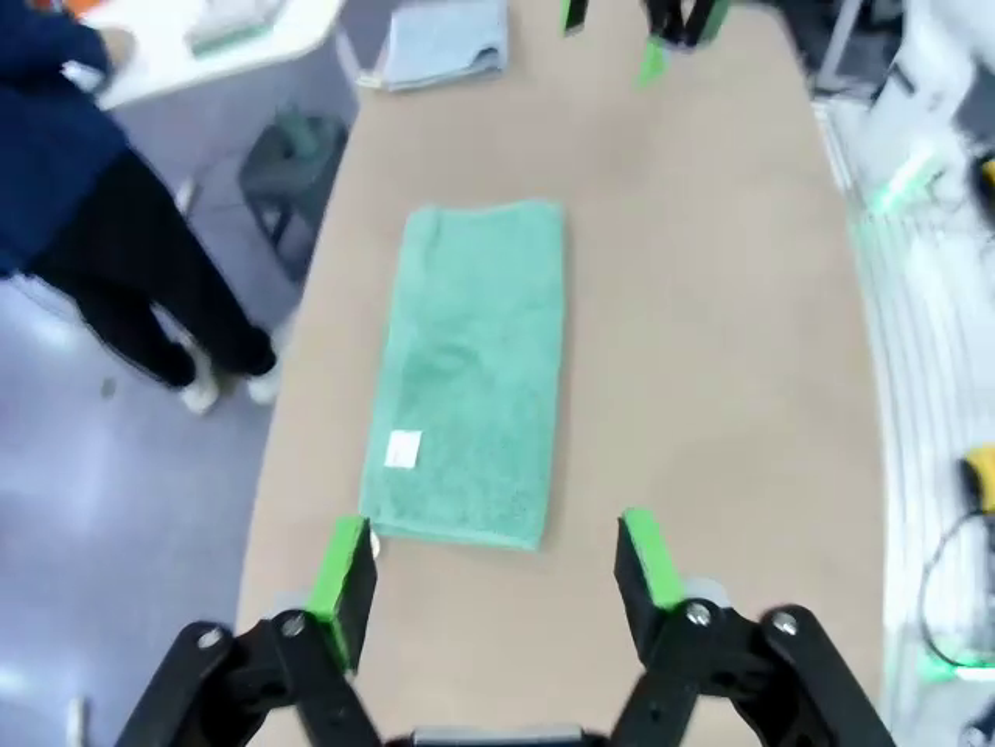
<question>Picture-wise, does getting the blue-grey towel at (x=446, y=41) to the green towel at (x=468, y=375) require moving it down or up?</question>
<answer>Down</answer>
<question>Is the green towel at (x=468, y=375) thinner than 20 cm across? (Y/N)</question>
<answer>Y</answer>
